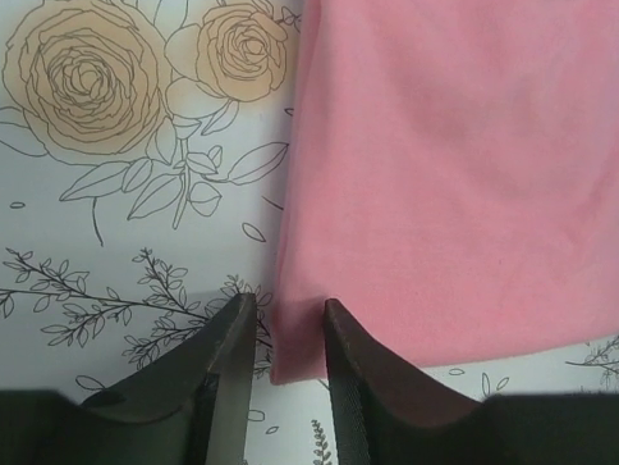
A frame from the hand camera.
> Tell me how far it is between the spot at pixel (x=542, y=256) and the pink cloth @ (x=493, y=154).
~4.6 centimeters
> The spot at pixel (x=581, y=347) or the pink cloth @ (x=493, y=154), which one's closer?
The pink cloth @ (x=493, y=154)
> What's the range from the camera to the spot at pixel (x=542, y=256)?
~18.5 centimeters
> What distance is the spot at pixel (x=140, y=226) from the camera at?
~13.5 centimeters
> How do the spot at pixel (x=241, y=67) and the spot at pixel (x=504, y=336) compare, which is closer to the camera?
The spot at pixel (x=241, y=67)
